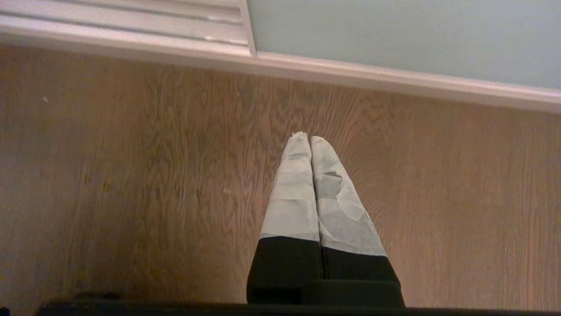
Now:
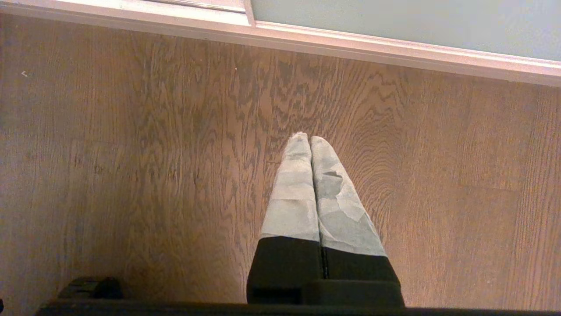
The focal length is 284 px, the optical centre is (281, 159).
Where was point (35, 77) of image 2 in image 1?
[55, 102]
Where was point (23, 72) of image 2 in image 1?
[44, 98]
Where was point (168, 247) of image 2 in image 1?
[169, 263]
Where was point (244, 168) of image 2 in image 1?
[245, 186]
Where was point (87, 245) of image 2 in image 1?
[91, 261]
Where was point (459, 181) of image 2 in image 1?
[447, 197]
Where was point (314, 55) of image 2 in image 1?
[309, 82]
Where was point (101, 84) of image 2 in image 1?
[114, 108]
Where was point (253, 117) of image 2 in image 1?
[253, 138]
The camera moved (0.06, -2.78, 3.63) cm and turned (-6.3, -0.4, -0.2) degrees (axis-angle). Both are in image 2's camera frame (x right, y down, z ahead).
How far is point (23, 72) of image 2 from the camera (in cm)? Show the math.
Match in image 1: (44, 98)
Lens distortion: small
Corrected for the turn = (44, 98) rotated by (6.3, 0.4, 0.2) degrees = (40, 64)
Shift in x = 40 − 23 = 17 px
Pixels from centre = 40 − 281 = -241 px
Depth = (focal length × move right − pixels from centre × move ahead) / shift = (284 × 0.06 − (-241) × 3.63) / 17 = (17.04 − (-874.83)) / 17 = 891.87 / 17 = 52.5 cm
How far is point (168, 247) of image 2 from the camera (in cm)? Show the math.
Match in image 1: (169, 263)
Lens distortion: small
Corrected for the turn = (169, 263) rotated by (6.3, 0.4, 0.2) degrees = (175, 228)
Shift in y = 228 − 247 = -19 px
Pixels from centre = 228 − 159 = 69 px
Depth = (focal length × move down − pixels from centre × move ahead) / shift = (284 × (-2.78) − 69 × 3.63) / (-19) = (-789.52 − 250.47) / (-19) = -1039.99 / (-19) = 54.7 cm
